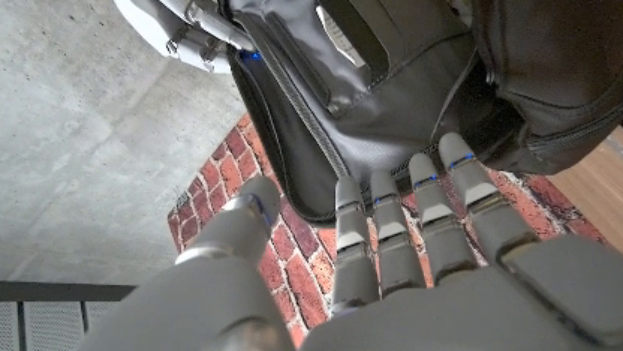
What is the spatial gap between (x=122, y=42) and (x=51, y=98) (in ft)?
0.749

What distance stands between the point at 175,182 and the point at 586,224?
4.333 feet

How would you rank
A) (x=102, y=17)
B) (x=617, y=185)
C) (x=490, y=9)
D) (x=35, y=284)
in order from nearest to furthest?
(x=490, y=9) < (x=617, y=185) < (x=102, y=17) < (x=35, y=284)

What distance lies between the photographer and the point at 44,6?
87.5 cm

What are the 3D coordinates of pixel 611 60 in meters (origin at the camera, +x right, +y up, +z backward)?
(0.150, 0.053, -0.153)

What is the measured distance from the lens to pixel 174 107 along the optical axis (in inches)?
46.15

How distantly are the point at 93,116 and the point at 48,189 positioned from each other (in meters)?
0.292

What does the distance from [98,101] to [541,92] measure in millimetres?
1152

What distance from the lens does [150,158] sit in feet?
4.129

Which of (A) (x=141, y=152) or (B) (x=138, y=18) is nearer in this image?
(B) (x=138, y=18)

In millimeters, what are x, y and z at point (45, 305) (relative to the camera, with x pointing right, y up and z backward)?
(-1009, -466, -1386)

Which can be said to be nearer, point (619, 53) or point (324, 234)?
point (619, 53)

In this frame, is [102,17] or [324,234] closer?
[324,234]

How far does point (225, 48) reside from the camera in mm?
412

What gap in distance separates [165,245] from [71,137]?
2.153 feet

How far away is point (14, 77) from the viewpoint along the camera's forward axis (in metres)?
0.934

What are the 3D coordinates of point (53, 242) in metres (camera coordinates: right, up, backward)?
(-0.916, -0.228, -1.312)

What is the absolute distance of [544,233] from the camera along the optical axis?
54.6 cm

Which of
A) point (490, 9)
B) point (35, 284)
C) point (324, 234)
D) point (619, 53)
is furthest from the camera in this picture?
point (35, 284)

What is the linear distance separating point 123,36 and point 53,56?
0.163 metres

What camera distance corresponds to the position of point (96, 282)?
156.7cm

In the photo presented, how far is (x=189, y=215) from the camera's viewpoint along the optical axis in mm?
1165

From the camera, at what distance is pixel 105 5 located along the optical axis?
0.923m
